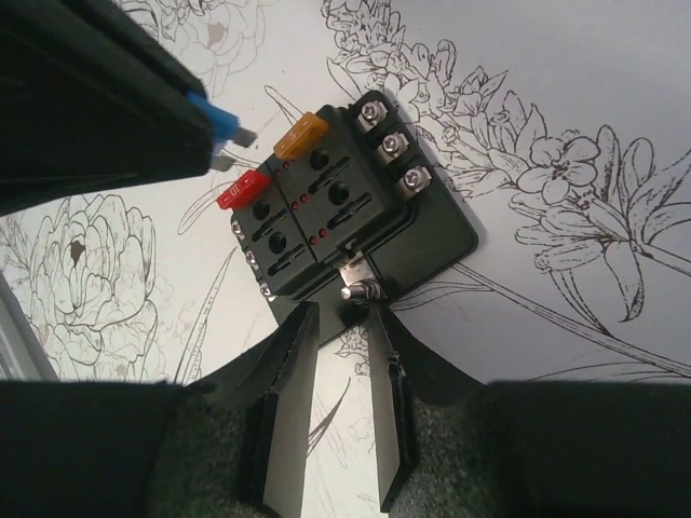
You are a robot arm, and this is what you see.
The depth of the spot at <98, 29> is 6.8 cm.
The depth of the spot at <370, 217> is 13.8 cm.
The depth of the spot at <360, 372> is 16.2 cm.
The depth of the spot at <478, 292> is 14.1 cm.
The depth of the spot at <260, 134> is 18.8 cm.
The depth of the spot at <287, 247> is 15.2 cm.
